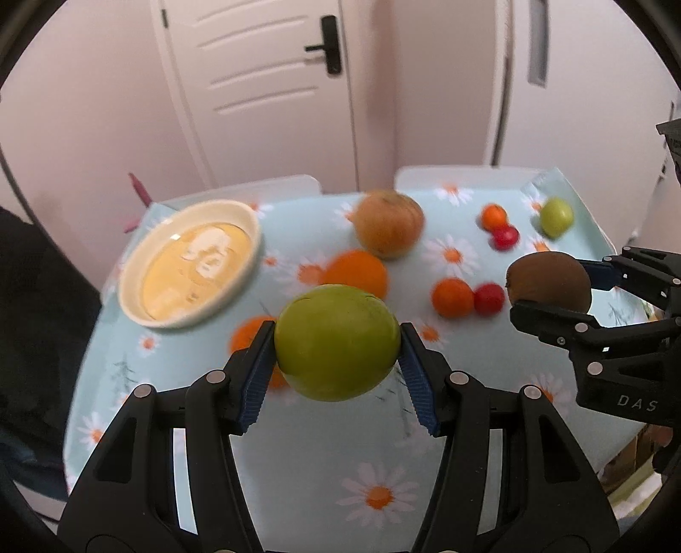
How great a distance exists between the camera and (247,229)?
30.6 centimetres

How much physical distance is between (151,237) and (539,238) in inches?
20.77

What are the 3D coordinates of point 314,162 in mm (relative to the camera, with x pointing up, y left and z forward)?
(473, 117, 1208)

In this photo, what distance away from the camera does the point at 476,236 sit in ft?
0.93

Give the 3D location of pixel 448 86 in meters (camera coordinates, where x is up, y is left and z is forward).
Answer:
(0.383, -0.242, 0.448)

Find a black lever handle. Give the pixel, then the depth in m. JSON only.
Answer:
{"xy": [327, 45], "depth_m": 0.780}

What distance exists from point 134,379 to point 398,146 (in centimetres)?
118.7

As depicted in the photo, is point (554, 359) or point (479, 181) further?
point (479, 181)

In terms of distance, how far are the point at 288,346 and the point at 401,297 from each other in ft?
0.55

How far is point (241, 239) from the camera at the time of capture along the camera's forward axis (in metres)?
0.31

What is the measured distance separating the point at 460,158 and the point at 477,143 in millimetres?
92

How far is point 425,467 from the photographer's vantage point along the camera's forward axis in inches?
5.24

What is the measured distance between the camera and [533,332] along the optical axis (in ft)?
0.38

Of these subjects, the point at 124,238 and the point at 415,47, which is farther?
the point at 124,238

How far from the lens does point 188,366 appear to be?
20.3 cm

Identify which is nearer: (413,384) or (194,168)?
(413,384)

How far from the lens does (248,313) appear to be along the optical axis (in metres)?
0.24

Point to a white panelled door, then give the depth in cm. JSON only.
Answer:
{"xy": [264, 85], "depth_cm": 90.8}

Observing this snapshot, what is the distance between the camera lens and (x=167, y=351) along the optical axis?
21.4 centimetres
